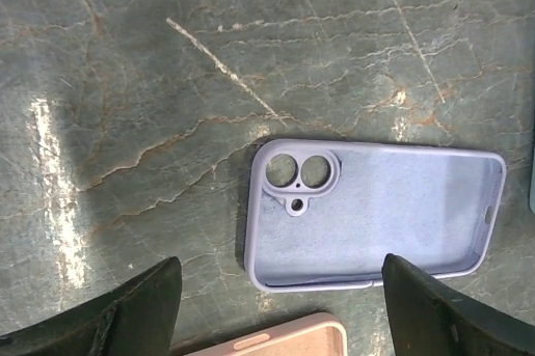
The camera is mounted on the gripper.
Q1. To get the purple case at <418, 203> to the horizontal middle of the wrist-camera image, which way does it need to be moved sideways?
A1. left

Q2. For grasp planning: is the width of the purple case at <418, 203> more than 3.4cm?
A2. yep

